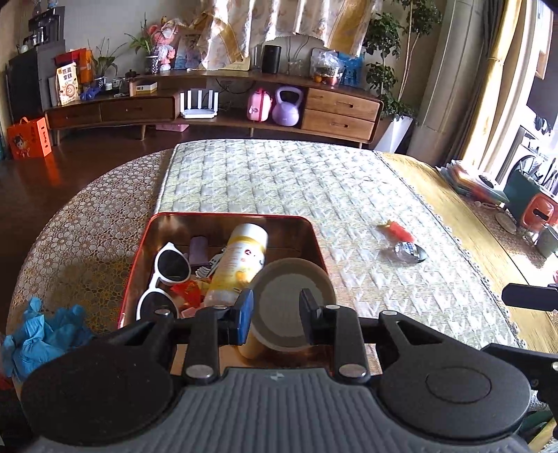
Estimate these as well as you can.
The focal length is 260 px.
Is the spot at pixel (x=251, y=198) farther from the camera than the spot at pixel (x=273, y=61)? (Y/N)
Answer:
N
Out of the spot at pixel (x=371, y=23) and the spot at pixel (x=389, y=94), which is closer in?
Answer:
spot at pixel (x=371, y=23)
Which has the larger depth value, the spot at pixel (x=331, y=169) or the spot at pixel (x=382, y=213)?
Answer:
spot at pixel (x=331, y=169)
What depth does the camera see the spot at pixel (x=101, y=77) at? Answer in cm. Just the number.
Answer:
139
